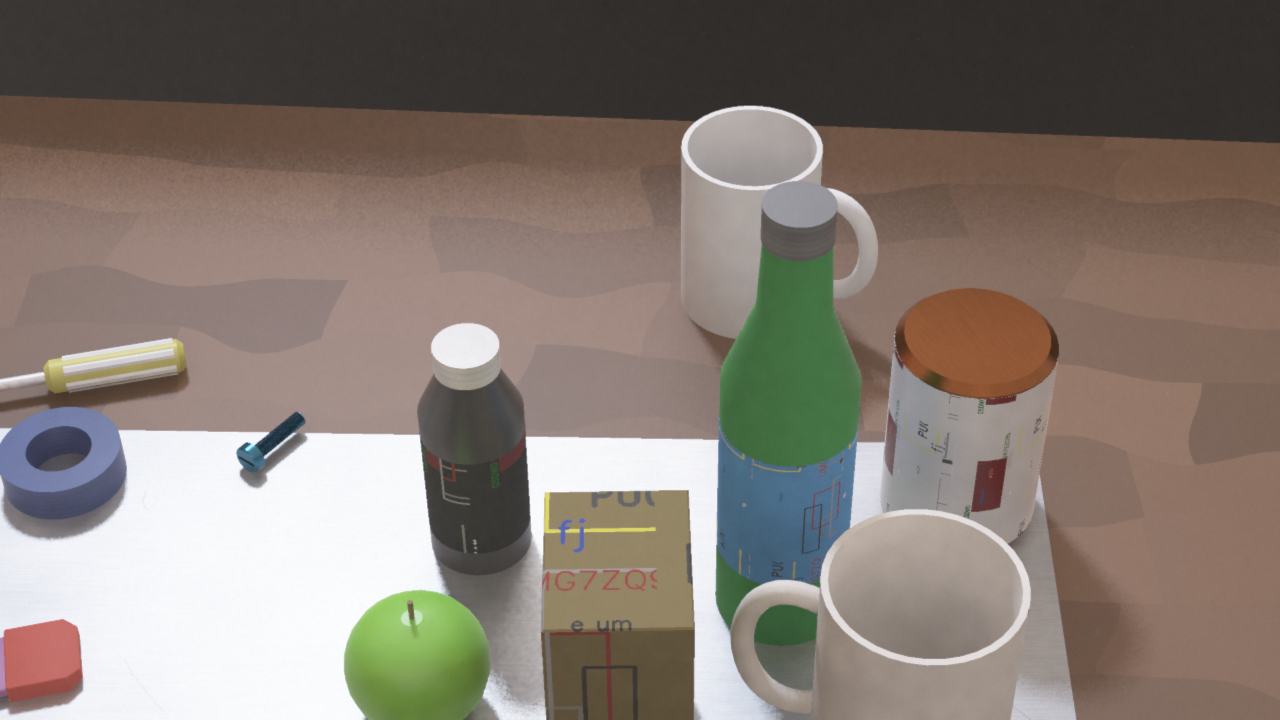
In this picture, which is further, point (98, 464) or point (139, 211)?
point (139, 211)

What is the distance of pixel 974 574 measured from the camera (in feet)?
2.928

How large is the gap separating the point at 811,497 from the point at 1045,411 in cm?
13.1

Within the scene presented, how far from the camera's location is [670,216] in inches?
47.89

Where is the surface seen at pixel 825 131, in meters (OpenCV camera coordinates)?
(0.110, -0.136, 1.276)

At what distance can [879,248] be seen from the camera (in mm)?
1193

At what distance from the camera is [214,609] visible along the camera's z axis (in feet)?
3.276

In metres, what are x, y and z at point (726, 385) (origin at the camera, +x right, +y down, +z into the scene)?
(0.036, 0.011, 0.901)

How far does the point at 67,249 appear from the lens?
1.199m

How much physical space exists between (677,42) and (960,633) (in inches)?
25.45

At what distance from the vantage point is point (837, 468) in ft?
2.997

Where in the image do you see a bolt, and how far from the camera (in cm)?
(268,443), 106.6 cm

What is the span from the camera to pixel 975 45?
4.744 ft

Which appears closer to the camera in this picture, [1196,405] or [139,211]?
[1196,405]

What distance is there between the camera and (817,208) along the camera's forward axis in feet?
2.771

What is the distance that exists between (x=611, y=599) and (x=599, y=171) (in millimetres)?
461

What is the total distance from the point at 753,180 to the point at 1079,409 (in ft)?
0.694

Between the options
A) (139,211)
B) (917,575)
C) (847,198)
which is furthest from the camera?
(139,211)
